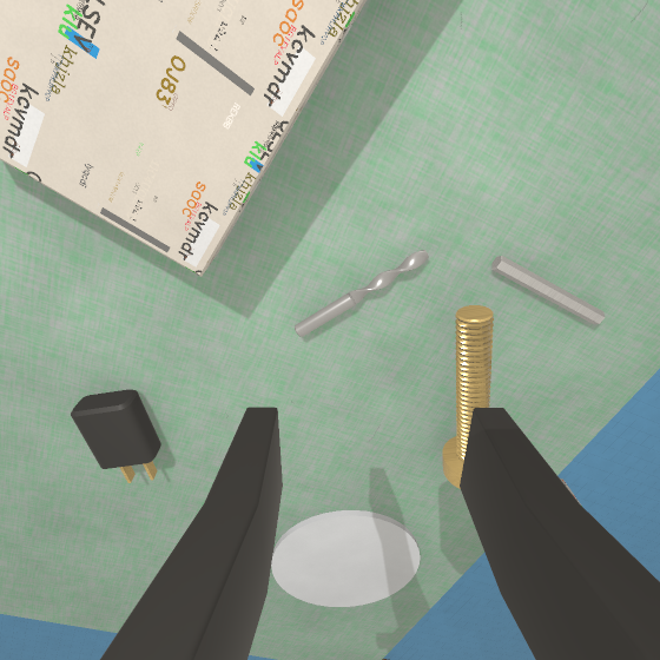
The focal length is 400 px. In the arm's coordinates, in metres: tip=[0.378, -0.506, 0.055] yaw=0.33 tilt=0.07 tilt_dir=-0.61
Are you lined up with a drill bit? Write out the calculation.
Drill bit: at (358, 295)
Spot straight below the gripper: (343, 289)
Gap right in the picture ≈ 0.007 m
Gap up in the picture ≈ -0.001 m
Picture right, in the arm's axes = (cos(yaw), sin(yaw)) = (cos(0.33), sin(0.33)) = (0.946, 0.324)
Picture up, in the arm's axes = (-sin(yaw), cos(yaw)) = (-0.324, 0.946)
Move = gap right * picture right + gap up * picture up = 0.007 * (0.946, 0.324) + (-0.001) * (-0.324, 0.946) = (0.007, 0.001) m
Goal = tip + move = (0.378, -0.506) + (0.007, 0.001) = (0.385, -0.505) m
Distance to move = sqrt(0.007^2 + 0.001^2) = 0.007 m
Lined up (within 0.02 m)? 0.007 < 0.02, so yes
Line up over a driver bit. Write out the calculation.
Driver bit: at (547, 290)
Spot straight below the gripper: (343, 289)
Gap right in the picture ≈ 0.092 m
Gap up in the picture ≈ 0.000 m
Picture right, in the arm's axes = (cos(yaw), sin(yaw)) = (cos(0.33), sin(0.33)) = (0.946, 0.324)
Picture up, in the arm's axes = (-sin(yaw), cos(yaw)) = (-0.324, 0.946)
Move = gap right * picture right + gap up * picture up = 0.092 * (0.946, 0.324) + 0.000 * (-0.324, 0.946) = (0.087, 0.030) m
Goal = tip + move = (0.378, -0.506) + (0.087, 0.030) = (0.465, -0.476) m
Distance to move = sqrt(0.087^2 + 0.030^2) = 0.092 m
Lined up before moving (within 0.02 m)? 0.092 >= 0.02, so no
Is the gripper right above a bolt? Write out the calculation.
Bolt: at (469, 381)
Spot straight below the gripper: (343, 289)
Gap right in the picture ≈ 0.058 m
Gap up in the picture ≈ -0.039 m
Picture right, in the arm's axes = (cos(yaw), sin(yaw)) = (cos(0.33), sin(0.33)) = (0.946, 0.324)
Picture up, in the arm's axes = (-sin(yaw), cos(yaw)) = (-0.324, 0.946)
Move = gap right * picture right + gap up * picture up = 0.058 * (0.946, 0.324) + (-0.039) * (-0.324, 0.946) = (0.068, -0.018) m
Goal = tip + move = (0.378, -0.506) + (0.068, -0.018) = (0.446, -0.524) m
Distance to move = sqrt(0.068^2 + (-0.018)^2) = 0.070 m
Lined up (within 0.02 m)? 0.070 >= 0.02, so no
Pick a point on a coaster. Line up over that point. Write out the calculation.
Coaster: at (345, 559)
Spot straight below the gripper: (343, 289)
Gap right in the picture ≈ 0.004 m
Gap up in the picture ≈ -0.195 m
Picture right, in the arm's axes = (cos(yaw), sin(yaw)) = (cos(0.33), sin(0.33)) = (0.946, 0.324)
Picture up, in the arm's axes = (-sin(yaw), cos(yaw)) = (-0.324, 0.946)
Move = gap right * picture right + gap up * picture up = 0.004 * (0.946, 0.324) + (-0.195) * (-0.324, 0.946) = (0.067, -0.183) m
Goal = tip + move = (0.378, -0.506) + (0.067, -0.183) = (0.445, -0.689) m
Distance to move = sqrt(0.067^2 + (-0.183)^2) = 0.195 m
Lined up before moving (within 0.02 m)? 0.195 >= 0.02, so no
